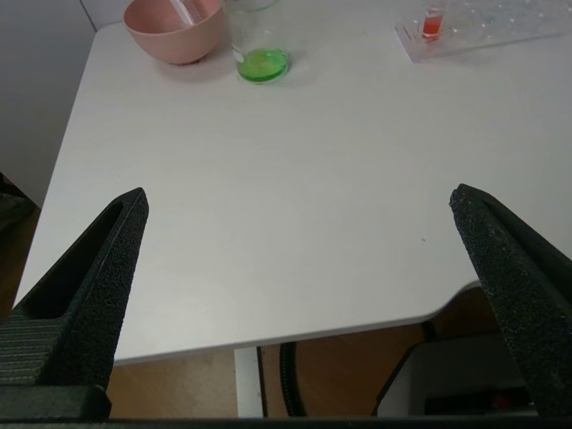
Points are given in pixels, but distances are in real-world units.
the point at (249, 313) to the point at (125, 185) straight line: 22.9 cm
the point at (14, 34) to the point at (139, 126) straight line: 39.6 cm
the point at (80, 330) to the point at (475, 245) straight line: 10.2 cm
